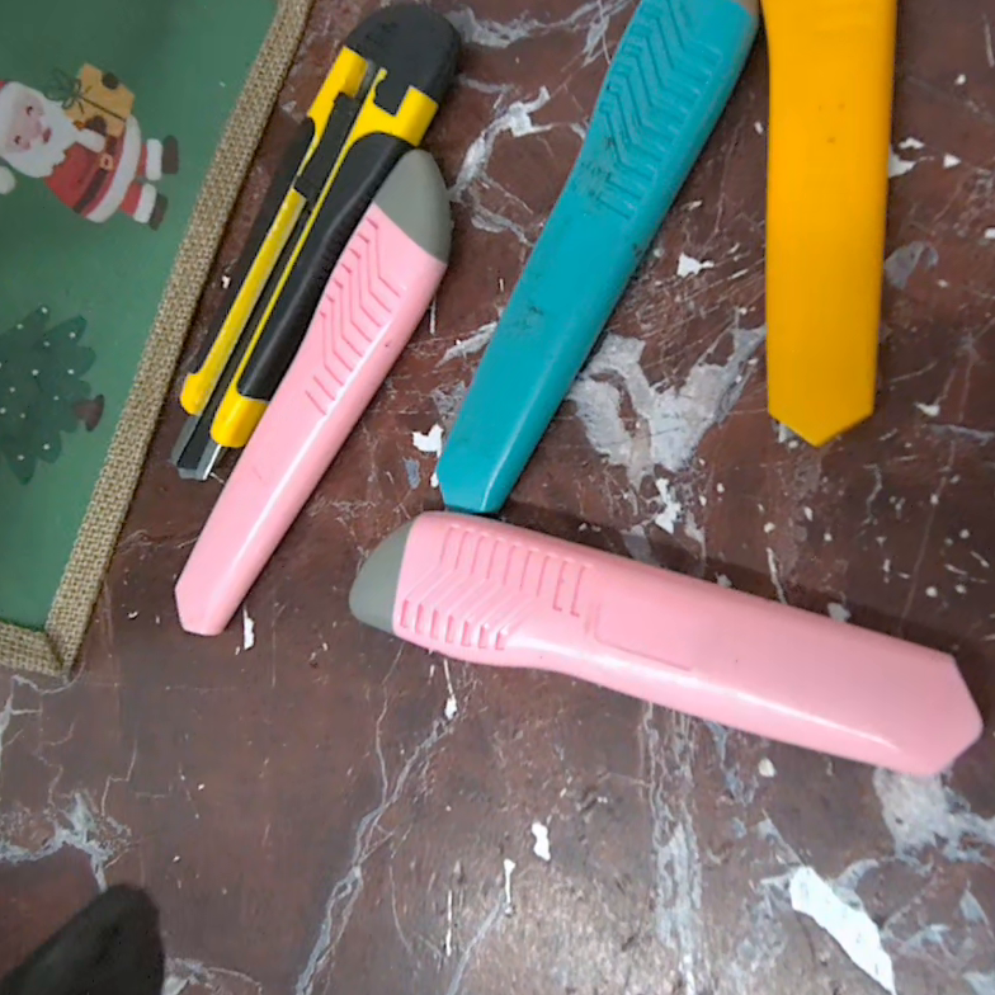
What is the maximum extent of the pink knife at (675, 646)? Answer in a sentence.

It comes to about 6.0 inches.

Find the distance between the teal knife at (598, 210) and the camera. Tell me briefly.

Estimated at 8.7 inches.

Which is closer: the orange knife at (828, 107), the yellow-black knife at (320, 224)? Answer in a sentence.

The orange knife is in front.

